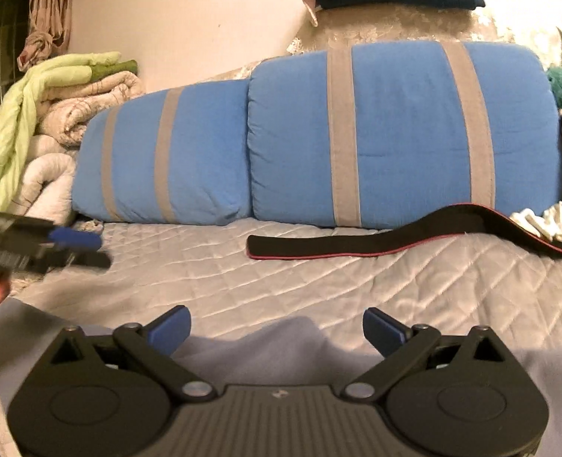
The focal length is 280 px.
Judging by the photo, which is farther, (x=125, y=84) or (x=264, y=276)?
(x=125, y=84)

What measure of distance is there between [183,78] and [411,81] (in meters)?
0.85

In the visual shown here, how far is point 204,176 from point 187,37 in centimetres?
70.3

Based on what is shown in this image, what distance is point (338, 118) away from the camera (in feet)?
1.36

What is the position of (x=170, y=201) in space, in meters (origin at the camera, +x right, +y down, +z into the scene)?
(-0.244, -0.061, 0.580)

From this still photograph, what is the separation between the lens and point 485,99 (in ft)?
1.00

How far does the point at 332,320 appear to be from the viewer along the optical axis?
27.4 centimetres

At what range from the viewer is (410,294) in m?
0.28

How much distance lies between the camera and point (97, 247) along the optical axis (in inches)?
9.54

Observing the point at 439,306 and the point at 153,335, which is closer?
the point at 153,335

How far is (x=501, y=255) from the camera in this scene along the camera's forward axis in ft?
0.88

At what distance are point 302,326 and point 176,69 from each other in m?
1.05

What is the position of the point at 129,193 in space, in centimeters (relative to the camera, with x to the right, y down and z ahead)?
(-37.2, -9.1, 61.1)

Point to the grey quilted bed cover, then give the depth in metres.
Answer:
[317,280], 0.348 metres

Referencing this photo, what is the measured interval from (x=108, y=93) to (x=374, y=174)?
3.131 feet

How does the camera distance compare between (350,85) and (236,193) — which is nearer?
(350,85)

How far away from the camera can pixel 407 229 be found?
0.36 meters

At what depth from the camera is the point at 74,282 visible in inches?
16.88

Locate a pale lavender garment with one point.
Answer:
[279, 350]
